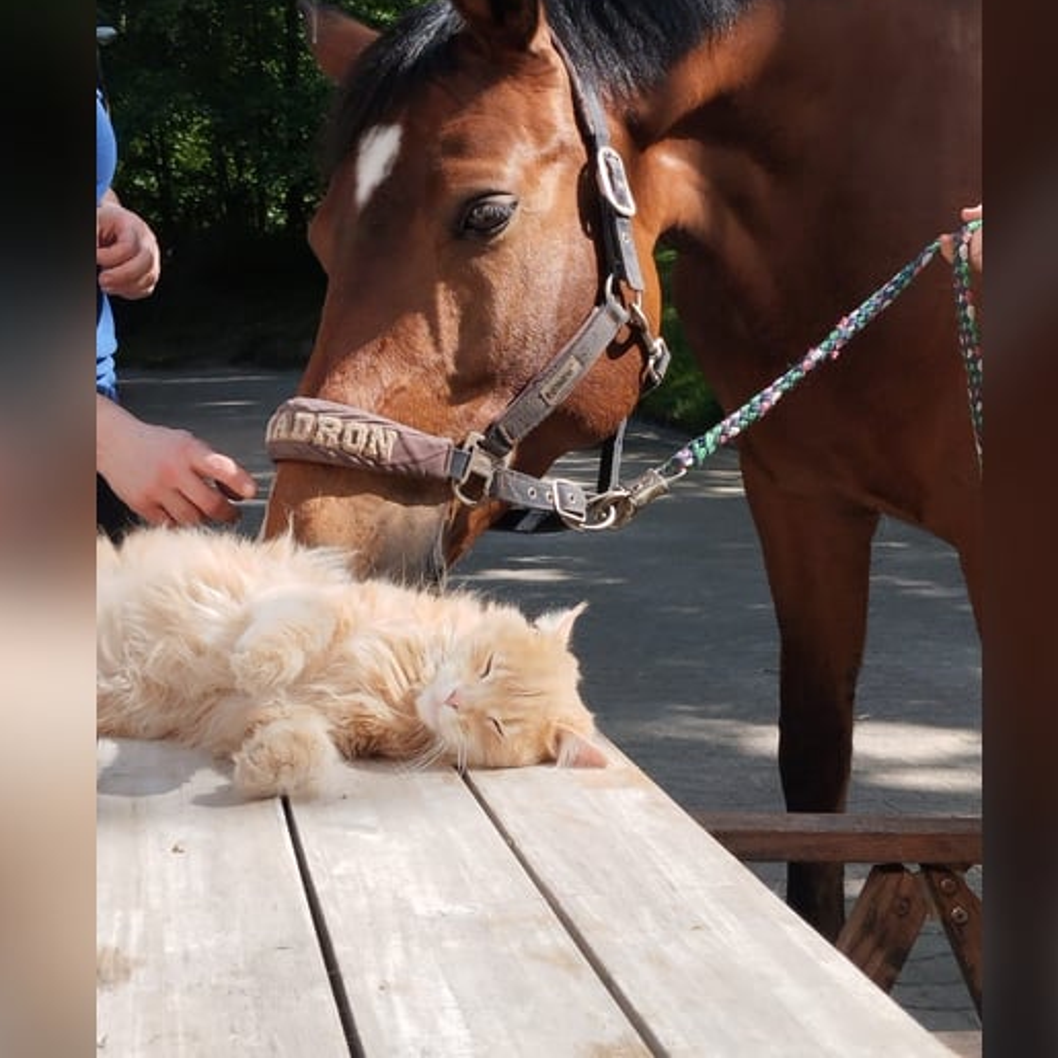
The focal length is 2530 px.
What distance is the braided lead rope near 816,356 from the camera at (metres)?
2.59 m

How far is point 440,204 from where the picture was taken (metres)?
2.59 m

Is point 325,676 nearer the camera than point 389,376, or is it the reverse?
Point 325,676

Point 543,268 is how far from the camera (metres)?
2.64 m

